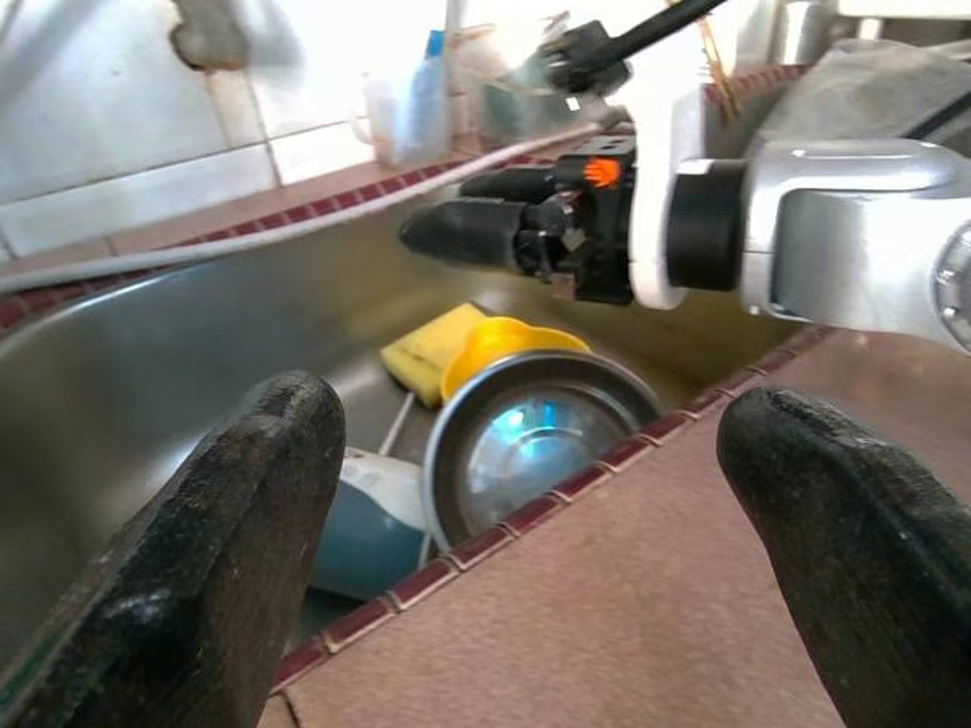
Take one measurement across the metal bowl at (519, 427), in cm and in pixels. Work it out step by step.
Real size ≈ 13.0 cm
Opposite edges: (422, 489), (617, 366)
Size in pixels = √((617 − 422)² + (489 − 366)²) = 231 px
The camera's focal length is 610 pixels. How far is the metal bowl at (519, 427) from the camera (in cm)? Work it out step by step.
Depth = focal length × real size / size in pixels = 610 × 13.0 / 231 = 34.3 cm
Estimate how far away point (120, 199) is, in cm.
43.2
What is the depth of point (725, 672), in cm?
13.9
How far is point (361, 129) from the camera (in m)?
0.51
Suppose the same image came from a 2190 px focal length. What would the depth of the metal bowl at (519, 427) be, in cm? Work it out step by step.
Depth = focal length × real size / size in pixels = 2190 × 13.0 / 231 = 123.2 cm
